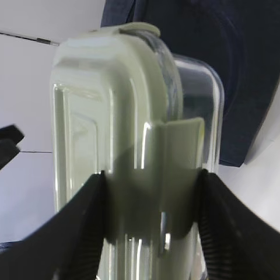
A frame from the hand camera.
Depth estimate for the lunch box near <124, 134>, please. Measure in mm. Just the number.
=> 103
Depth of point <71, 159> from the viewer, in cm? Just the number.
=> 14.8
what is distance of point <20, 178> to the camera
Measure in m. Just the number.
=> 0.966
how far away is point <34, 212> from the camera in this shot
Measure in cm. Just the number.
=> 105.2
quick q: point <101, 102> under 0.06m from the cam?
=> No.
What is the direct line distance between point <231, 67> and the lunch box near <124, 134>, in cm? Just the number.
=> 24.0
